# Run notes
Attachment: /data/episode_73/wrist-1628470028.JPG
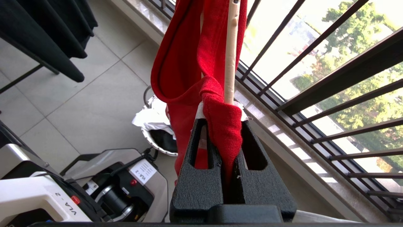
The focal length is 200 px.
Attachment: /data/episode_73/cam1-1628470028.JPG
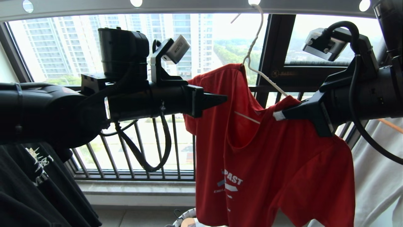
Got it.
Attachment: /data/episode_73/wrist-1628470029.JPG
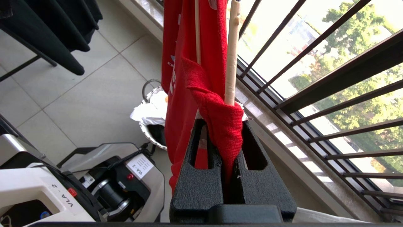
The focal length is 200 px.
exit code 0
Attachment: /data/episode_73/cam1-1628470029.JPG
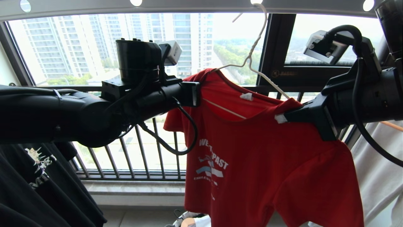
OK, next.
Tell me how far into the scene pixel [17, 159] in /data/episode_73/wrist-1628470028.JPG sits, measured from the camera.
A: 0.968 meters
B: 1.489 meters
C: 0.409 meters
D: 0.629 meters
C
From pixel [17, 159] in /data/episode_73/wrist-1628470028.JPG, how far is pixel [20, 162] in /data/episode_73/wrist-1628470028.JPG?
0.009 meters
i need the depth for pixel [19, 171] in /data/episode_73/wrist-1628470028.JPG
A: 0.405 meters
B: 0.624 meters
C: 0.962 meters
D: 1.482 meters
A
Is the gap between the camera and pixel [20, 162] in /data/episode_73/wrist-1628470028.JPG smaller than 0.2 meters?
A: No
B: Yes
A
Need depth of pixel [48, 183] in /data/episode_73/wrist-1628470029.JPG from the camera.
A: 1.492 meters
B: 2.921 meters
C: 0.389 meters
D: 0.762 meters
C
